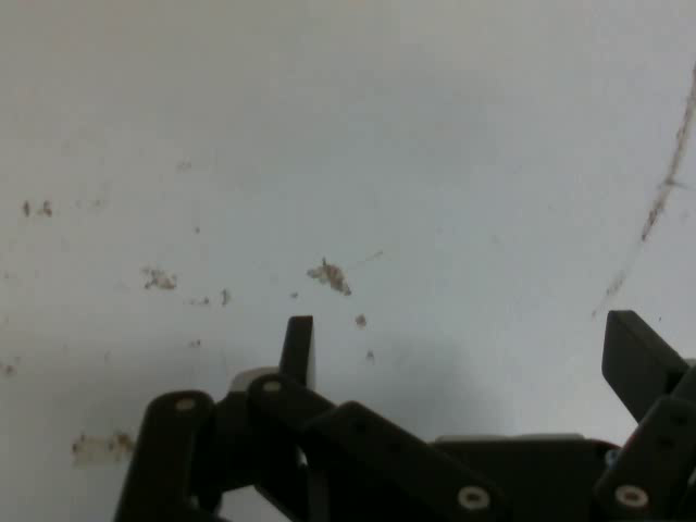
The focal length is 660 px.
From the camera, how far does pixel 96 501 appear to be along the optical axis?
237 millimetres

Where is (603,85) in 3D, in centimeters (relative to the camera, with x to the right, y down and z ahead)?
(11.0, -7.6, 28.8)

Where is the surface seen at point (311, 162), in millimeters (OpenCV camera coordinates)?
(-15, -40, 271)

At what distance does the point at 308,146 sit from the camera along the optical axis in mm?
272

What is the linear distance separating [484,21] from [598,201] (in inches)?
3.68

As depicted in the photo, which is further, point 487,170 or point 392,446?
point 487,170

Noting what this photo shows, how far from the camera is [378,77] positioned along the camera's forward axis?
281 mm

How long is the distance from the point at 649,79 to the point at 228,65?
0.597 ft

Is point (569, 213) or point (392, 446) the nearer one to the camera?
point (392, 446)

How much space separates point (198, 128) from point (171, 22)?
0.05 m

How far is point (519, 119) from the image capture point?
28.3cm

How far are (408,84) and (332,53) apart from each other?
0.115 ft

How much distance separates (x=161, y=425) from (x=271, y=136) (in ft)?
0.56

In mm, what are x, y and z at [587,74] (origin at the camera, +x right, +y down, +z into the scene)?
(104, -81, 289)

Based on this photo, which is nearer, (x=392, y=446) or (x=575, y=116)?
(x=392, y=446)

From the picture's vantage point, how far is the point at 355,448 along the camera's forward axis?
0.353 feet

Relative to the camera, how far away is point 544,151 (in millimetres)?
280

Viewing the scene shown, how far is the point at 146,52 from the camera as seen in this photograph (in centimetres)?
27.9

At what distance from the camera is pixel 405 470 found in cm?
10.1

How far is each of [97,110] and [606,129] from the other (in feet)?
0.70

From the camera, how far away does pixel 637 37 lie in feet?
0.96
